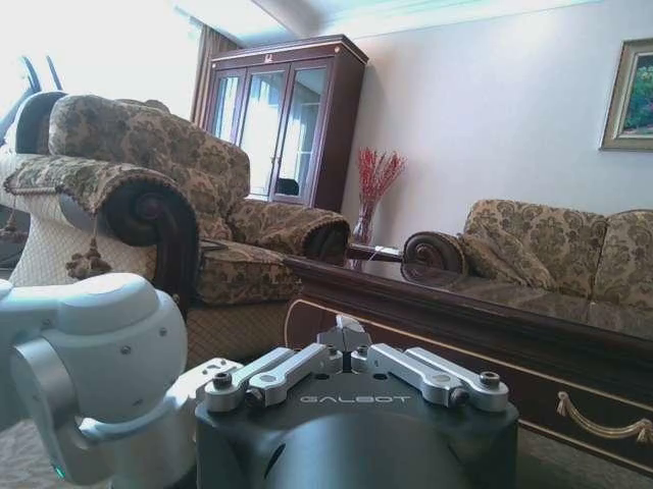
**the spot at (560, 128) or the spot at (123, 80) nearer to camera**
the spot at (560, 128)

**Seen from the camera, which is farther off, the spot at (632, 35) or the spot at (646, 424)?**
the spot at (632, 35)

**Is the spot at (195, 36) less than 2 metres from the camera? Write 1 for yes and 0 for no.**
0

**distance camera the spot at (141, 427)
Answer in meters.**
0.26 metres

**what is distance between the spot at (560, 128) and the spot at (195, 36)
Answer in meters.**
3.25 metres

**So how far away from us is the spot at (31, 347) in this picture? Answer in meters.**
0.23 metres

